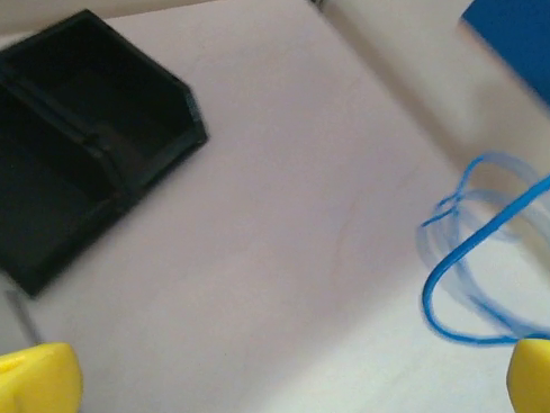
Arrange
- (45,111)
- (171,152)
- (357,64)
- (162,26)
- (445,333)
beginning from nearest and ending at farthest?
(45,111) → (171,152) → (445,333) → (162,26) → (357,64)

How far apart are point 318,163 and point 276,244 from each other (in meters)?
0.14

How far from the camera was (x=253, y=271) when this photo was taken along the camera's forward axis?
0.47m

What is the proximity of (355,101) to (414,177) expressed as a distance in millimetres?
143

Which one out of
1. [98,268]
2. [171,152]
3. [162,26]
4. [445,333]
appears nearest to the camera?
[98,268]

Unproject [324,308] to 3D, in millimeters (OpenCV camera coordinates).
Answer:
(53, 110, 476)

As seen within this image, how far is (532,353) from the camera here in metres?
0.08

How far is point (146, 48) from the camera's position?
0.57 meters

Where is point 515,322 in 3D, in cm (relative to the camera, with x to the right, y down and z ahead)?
(30.7, 14.8, 55.4)

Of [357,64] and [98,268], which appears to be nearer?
[98,268]

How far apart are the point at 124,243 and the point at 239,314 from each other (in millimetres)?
133

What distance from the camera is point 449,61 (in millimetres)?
671

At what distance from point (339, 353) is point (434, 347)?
0.402 feet

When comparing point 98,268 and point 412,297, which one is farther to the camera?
point 412,297

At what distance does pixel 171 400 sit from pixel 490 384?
1.169 feet

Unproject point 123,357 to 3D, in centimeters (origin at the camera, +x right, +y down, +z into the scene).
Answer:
(-13.2, 13.1, 38.9)

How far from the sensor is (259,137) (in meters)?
0.56

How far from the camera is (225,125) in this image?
55.2cm

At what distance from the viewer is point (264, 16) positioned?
68.4 centimetres

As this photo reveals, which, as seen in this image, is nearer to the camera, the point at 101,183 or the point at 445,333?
the point at 101,183

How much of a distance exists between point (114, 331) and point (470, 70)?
1.959 ft

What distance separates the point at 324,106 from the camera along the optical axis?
0.63 m

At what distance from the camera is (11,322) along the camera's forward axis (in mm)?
374
